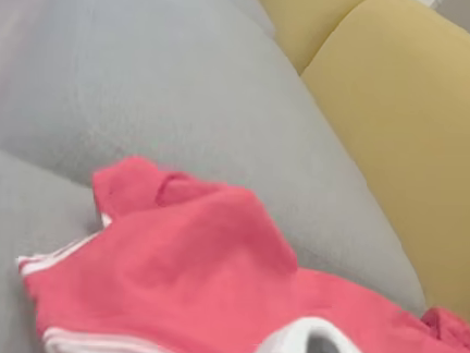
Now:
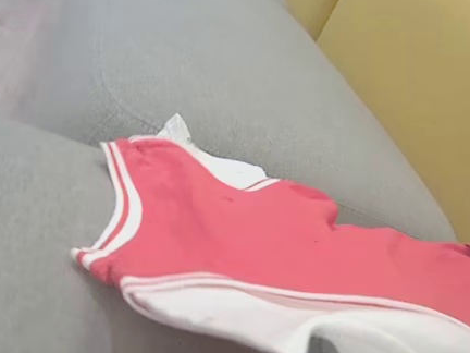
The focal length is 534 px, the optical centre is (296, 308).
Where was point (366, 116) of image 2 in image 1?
[344, 160]
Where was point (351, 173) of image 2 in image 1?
[327, 222]
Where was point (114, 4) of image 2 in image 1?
[100, 18]
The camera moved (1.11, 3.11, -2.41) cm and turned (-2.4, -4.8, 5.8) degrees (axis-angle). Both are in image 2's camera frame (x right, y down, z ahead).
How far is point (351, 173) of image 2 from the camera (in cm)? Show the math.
In image 1: (327, 222)
Lens distortion: small
Corrected for the turn = (327, 222) rotated by (2.4, 4.8, -5.8) degrees = (362, 193)
Disparity in y = 193 - 173 = 20 px
Pixels from centre = 193 - 308 = -115 px
Depth = (focal length * move down - pixels from centre * move ahead) / disparity = (534 * 3.11 - (-115) * (-2.41)) / 20 = (1660.74 - 277.15) / 20 = 1383.59 / 20 = 69.2 cm
